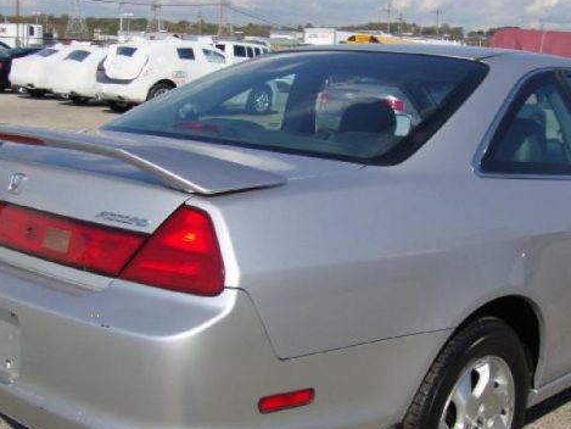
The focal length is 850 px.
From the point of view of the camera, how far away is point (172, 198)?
222cm

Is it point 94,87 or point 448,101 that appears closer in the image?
point 448,101

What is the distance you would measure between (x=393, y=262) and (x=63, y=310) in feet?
2.99

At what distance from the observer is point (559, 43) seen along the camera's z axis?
45.2 meters

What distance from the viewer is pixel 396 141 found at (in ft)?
9.17

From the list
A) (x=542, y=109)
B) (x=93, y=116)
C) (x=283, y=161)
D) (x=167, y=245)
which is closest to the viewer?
(x=167, y=245)

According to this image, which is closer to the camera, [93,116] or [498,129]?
[498,129]

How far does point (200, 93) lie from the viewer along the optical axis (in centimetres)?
362

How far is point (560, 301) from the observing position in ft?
10.0

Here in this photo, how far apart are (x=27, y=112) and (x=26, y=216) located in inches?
700

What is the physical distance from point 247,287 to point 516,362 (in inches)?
48.6

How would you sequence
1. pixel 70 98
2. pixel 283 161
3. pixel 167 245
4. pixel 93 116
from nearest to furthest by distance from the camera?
1. pixel 167 245
2. pixel 283 161
3. pixel 93 116
4. pixel 70 98

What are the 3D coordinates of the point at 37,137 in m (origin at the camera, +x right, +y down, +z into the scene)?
(-0.76, -0.24, 2.69)

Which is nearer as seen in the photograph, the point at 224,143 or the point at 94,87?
the point at 224,143

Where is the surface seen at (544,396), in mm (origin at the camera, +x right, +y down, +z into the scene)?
(994, 697, 3200)

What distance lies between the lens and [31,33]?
63.8m

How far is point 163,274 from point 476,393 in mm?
1218

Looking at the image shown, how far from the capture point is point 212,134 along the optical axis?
3.13 metres

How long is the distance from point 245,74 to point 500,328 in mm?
1589

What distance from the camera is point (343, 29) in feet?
207

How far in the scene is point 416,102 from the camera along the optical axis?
3.00 m

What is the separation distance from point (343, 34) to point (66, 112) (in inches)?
1432

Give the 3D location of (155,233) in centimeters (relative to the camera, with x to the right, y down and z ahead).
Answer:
(-33, 5, 221)
